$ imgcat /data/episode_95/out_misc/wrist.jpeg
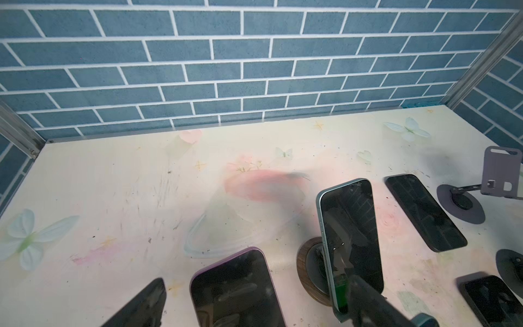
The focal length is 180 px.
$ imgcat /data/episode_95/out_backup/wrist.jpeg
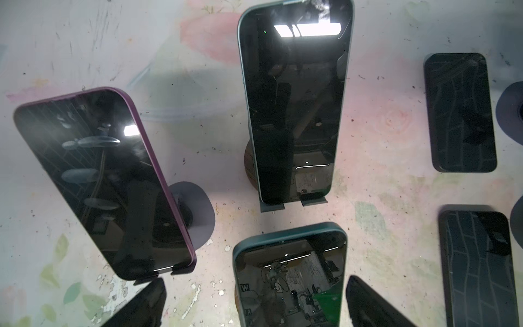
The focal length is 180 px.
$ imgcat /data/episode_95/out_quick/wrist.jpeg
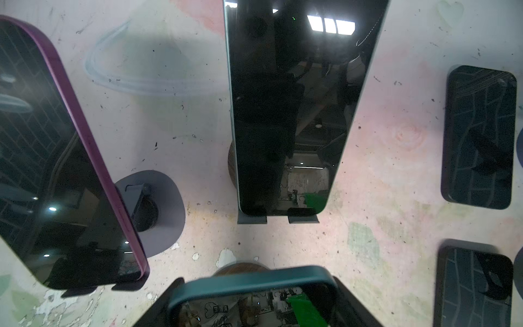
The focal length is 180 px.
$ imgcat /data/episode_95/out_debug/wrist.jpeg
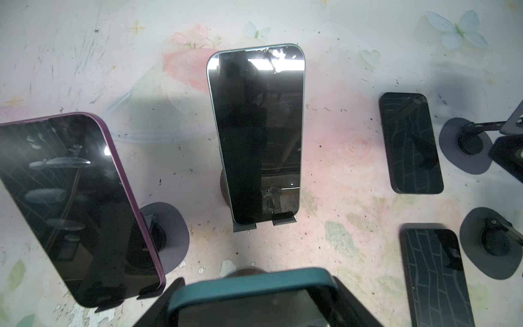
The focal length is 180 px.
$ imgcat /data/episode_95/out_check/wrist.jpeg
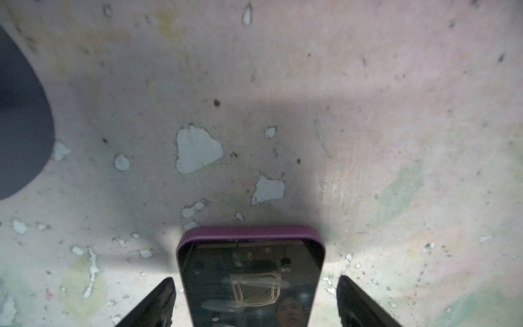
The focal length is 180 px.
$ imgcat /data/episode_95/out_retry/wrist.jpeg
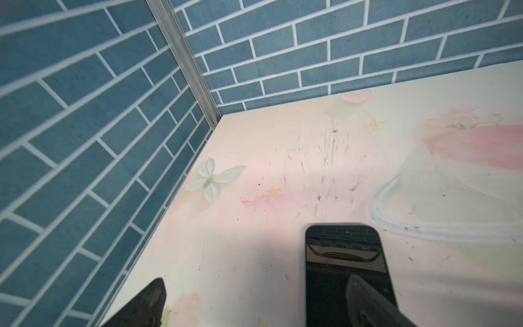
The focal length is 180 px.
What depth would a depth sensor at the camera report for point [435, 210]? 19.1cm
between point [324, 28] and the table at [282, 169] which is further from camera point [324, 28]
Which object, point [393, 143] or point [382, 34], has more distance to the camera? point [382, 34]
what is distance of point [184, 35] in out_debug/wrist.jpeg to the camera 30.1cm
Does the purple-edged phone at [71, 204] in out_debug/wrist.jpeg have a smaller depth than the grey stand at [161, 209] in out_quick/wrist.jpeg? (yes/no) yes
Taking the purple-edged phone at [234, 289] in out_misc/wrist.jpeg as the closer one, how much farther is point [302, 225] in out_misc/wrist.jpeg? 16.7cm
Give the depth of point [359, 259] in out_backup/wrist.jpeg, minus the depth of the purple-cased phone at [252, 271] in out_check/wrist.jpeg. 13.0cm
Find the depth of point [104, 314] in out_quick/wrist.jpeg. 18.4cm
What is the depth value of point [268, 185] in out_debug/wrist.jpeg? 17.7cm
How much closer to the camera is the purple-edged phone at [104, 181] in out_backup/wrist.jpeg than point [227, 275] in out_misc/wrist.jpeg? 3.3cm
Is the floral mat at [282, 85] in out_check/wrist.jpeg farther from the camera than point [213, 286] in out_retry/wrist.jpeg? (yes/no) no
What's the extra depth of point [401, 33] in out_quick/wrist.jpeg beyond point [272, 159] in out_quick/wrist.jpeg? 9.8cm
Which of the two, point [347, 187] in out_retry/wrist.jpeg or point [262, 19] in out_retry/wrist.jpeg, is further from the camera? point [262, 19] in out_retry/wrist.jpeg
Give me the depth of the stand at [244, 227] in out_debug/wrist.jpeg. 19.4cm
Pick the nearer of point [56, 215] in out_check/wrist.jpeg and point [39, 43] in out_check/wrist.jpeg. point [39, 43] in out_check/wrist.jpeg
